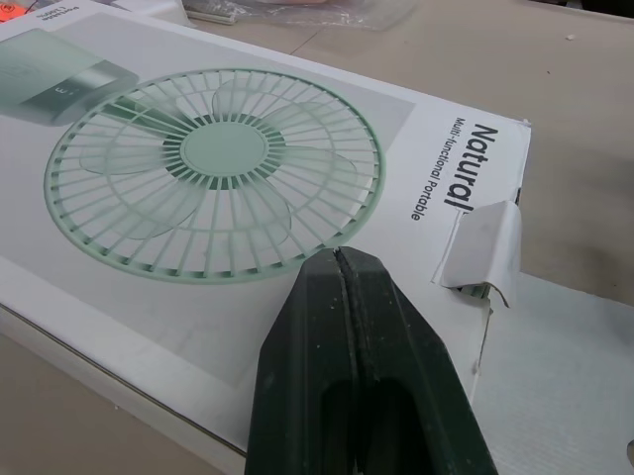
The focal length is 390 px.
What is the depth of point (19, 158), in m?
0.125
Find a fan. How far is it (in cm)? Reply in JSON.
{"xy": [216, 175], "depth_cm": 12.4}
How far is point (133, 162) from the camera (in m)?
0.126
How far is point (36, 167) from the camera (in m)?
0.124
